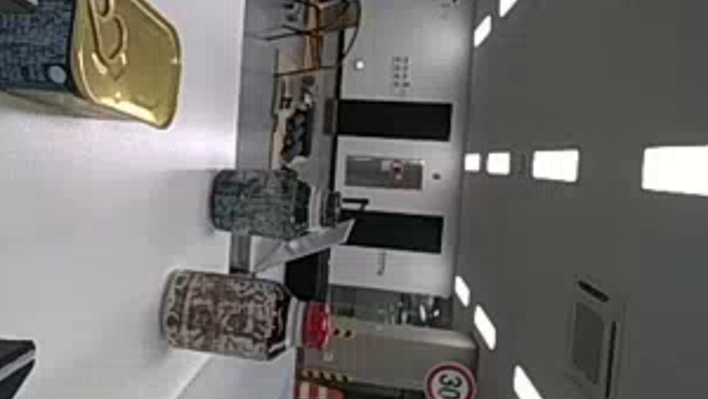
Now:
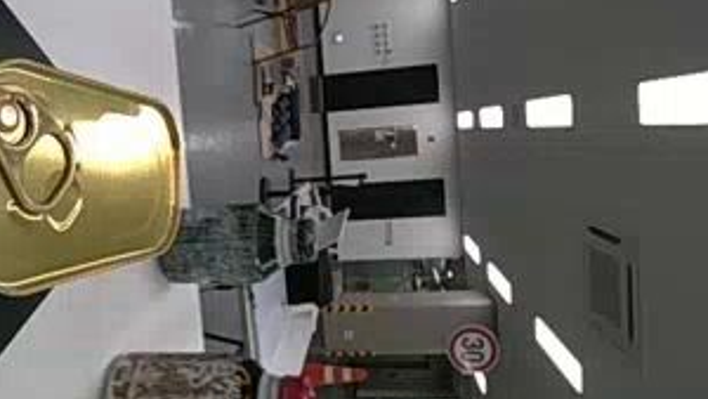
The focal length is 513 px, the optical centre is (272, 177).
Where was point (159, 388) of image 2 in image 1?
[212, 293]
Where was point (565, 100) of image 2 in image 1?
[572, 155]
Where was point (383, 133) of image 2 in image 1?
[390, 164]
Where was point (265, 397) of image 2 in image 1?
[293, 315]
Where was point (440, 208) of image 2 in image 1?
[435, 246]
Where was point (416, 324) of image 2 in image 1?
[397, 356]
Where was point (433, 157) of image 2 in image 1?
[435, 194]
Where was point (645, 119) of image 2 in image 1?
[647, 183]
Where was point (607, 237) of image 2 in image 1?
[595, 293]
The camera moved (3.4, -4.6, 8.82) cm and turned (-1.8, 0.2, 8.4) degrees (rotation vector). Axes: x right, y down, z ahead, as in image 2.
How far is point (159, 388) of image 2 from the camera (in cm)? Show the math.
In image 1: (212, 293)
Lens distortion: small
Without the rotation = (212, 293) rotated by (1.8, -0.2, -8.4) degrees = (227, 284)
Disparity in y = 284 - 388 = -104 px
Pixels from centre = 284 - 177 = 107 px
Depth = (focal length * move down - pixels from centre * move ahead) / disparity = (513 * (-4.6) - 107 * 8.82) / (-104) = (-2359.8 - 943.74) / (-104) = -3303.54 / (-104) = 31.8 cm
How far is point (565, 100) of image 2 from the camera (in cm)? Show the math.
In image 1: (572, 155)
Lens distortion: small
Without the rotation = (572, 155) rotated by (1.8, -0.2, -8.4) degrees = (563, 95)
Disparity in y = 95 - 100 = -5 px, too small to triangulate
Depth by eye: about 434.7 cm
